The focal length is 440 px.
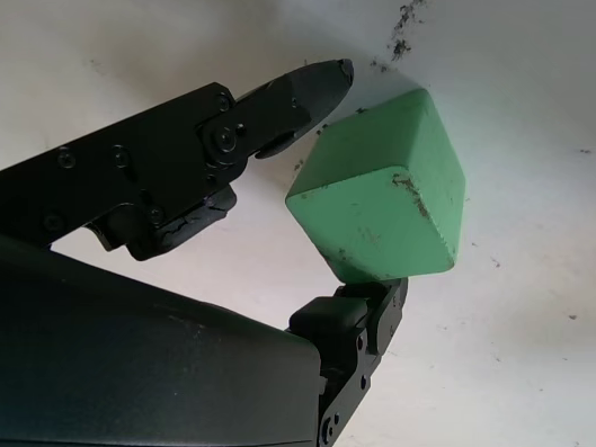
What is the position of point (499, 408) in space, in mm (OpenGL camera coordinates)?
(133, -122, -291)

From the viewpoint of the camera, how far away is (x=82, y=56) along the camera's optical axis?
8.28 inches

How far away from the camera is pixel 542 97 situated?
154 mm

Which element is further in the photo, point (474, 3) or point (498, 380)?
point (498, 380)

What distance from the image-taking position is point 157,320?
0.205ft

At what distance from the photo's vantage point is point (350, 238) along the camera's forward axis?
16.3 cm

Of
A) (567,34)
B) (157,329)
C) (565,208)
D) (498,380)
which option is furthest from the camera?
(498,380)

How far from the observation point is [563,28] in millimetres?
139

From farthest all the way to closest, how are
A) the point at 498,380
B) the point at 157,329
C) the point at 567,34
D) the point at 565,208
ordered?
the point at 498,380 → the point at 565,208 → the point at 567,34 → the point at 157,329

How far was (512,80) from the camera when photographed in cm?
15.3

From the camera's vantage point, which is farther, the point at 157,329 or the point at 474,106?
the point at 474,106

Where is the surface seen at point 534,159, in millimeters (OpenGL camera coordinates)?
(89, 24, -169)

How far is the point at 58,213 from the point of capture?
0.240ft

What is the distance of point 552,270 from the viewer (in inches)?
7.93

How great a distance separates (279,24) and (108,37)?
85 millimetres

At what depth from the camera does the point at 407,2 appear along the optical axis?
14.8cm

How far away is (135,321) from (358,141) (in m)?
0.119

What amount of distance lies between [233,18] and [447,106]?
8.8 cm

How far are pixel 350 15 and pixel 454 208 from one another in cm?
7.8

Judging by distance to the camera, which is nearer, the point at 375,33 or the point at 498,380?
the point at 375,33

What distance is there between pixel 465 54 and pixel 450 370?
0.203 meters

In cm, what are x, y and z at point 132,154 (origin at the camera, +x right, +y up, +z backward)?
(-3.1, 1.3, -8.2)

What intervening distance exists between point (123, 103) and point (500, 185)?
0.180 m
